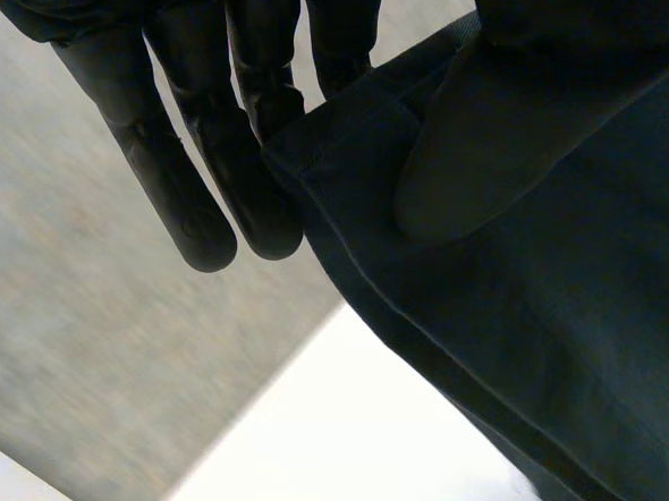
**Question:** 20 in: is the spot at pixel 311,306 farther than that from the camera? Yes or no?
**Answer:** Yes

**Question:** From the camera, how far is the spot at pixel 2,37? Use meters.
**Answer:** 0.631 m, roughly.

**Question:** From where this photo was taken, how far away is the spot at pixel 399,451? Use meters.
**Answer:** Depth: 0.430 m.

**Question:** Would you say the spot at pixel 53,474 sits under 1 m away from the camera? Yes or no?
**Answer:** Yes

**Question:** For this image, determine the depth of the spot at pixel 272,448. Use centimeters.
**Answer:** The spot at pixel 272,448 sits about 60.3 cm away.

